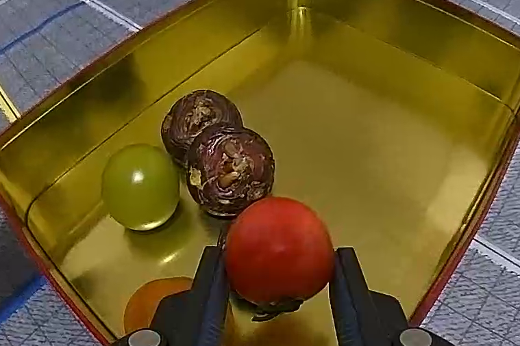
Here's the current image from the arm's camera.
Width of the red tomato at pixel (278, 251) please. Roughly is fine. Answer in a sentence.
A gripper closing on the red tomato at pixel (278, 251) needs an opening of about 30 millimeters.
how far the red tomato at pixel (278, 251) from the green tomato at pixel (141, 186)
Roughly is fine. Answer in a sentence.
A straight line from the red tomato at pixel (278, 251) to the green tomato at pixel (141, 186) would be 83 millimeters long.
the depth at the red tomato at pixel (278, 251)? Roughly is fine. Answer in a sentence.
The estimated depth of the red tomato at pixel (278, 251) from the camera is 103 millimeters.
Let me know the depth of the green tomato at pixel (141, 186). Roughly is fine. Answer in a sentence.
From the lens, the green tomato at pixel (141, 186) is about 164 millimeters away.
